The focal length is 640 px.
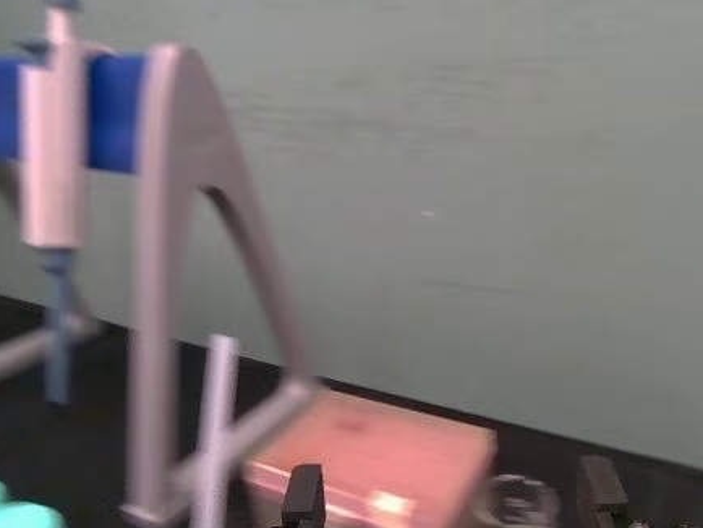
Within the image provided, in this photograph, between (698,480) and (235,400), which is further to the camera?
(235,400)

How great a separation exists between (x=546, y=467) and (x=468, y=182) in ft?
1.240

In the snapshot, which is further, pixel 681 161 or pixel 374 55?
pixel 374 55

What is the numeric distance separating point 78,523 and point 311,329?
524 mm

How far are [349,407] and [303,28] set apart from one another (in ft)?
1.664

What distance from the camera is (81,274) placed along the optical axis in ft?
3.658

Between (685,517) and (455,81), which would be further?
(455,81)

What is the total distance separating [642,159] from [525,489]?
0.402 metres

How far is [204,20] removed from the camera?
0.821m

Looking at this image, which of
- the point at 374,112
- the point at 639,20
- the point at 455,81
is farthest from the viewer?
the point at 374,112

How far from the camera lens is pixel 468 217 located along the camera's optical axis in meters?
0.727

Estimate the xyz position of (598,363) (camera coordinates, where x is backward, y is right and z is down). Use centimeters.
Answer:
(-70.6, 28.2, 11.4)

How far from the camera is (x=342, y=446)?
0.371 m

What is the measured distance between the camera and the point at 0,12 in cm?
101.6

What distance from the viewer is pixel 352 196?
799 mm

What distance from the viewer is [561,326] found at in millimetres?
715

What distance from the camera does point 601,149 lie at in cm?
62.1

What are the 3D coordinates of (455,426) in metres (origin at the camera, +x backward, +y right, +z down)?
(-0.373, 0.062, 0.096)

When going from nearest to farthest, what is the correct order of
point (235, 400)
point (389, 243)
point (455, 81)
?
point (235, 400) → point (455, 81) → point (389, 243)

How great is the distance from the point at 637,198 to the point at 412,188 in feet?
0.837

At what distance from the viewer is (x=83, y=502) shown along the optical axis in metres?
0.426

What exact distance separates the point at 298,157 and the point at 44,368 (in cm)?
38.0

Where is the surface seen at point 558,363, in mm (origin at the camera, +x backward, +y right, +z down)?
(-734, 244, 118)
